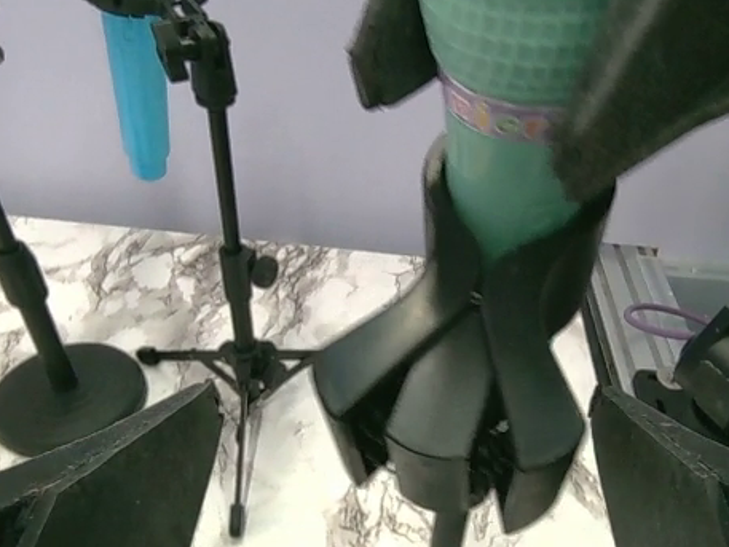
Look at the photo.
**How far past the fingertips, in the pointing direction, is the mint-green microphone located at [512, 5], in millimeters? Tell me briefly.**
Looks like 16 mm.

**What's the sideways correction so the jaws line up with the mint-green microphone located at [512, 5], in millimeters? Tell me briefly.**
Estimate: 19 mm right.

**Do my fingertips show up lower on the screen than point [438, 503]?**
No.

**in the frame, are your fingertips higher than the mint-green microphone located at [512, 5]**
No.

